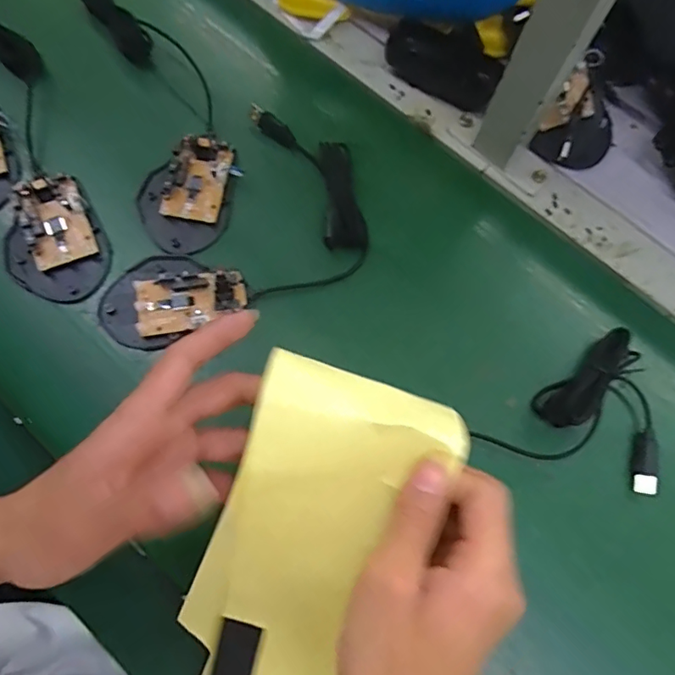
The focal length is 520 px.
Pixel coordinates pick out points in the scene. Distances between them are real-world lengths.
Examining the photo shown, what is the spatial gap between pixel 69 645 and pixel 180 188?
39.1 centimetres

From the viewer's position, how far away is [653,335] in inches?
16.27

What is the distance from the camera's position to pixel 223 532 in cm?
27.2

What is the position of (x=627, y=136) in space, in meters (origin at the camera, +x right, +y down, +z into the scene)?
(0.268, -0.186, 0.479)

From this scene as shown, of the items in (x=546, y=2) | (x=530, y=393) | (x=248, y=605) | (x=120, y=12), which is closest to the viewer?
(x=248, y=605)

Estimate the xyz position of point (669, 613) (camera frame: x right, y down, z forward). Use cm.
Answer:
(23.0, 19.2, 35.9)

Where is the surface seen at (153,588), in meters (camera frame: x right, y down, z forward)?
(-0.118, 0.161, 0.332)

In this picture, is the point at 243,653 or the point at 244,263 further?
the point at 244,263

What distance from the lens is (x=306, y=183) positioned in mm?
423

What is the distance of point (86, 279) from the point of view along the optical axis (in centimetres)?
39.6

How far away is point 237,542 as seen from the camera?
0.899 ft

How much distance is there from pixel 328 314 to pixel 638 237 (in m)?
0.27

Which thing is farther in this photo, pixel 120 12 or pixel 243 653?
pixel 120 12

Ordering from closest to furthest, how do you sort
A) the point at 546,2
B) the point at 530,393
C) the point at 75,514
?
1. the point at 75,514
2. the point at 546,2
3. the point at 530,393

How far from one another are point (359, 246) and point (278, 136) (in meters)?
0.12

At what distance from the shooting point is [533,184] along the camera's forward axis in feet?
1.48

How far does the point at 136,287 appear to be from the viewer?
386mm

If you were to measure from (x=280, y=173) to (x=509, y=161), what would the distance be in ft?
0.64

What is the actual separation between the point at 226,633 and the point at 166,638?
56 millimetres

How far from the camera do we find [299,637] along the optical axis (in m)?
0.28

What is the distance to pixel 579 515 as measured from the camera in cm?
37.2

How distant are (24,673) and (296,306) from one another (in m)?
0.36

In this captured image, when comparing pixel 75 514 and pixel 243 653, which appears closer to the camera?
pixel 75 514
